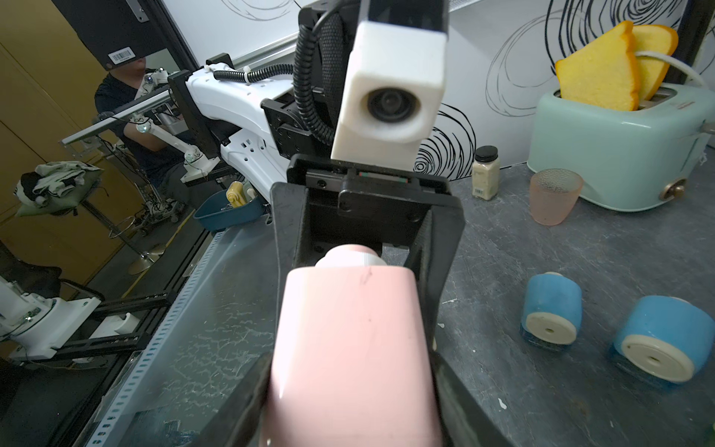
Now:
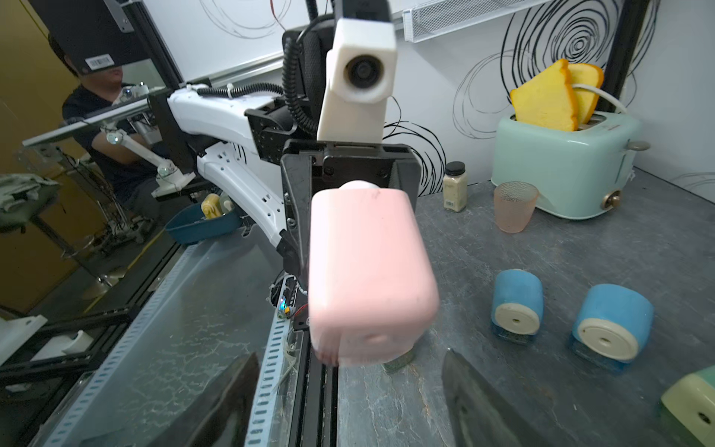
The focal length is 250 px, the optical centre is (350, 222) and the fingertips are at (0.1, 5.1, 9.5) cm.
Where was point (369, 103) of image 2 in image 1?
[397, 142]
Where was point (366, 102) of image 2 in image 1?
[392, 141]
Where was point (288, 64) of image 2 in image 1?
[301, 60]
